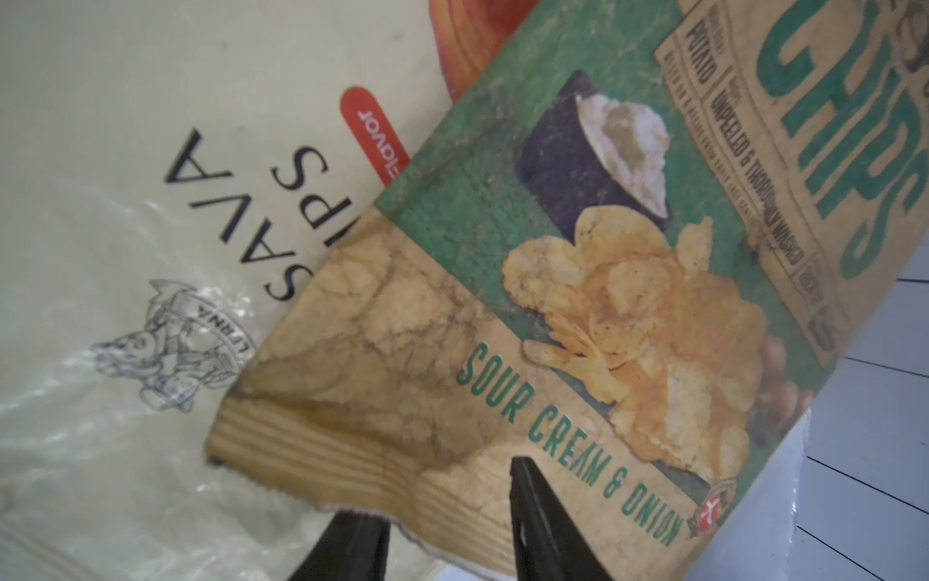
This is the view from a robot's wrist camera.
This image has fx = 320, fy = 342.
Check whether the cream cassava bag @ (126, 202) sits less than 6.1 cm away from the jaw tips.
No.
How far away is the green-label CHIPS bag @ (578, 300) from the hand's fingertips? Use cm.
6.2 cm.
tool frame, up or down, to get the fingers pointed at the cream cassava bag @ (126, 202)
Up.
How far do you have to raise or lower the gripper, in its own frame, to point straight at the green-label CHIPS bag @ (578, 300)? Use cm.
Up: 3.9 cm.
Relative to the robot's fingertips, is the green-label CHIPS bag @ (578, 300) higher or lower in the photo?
Higher.
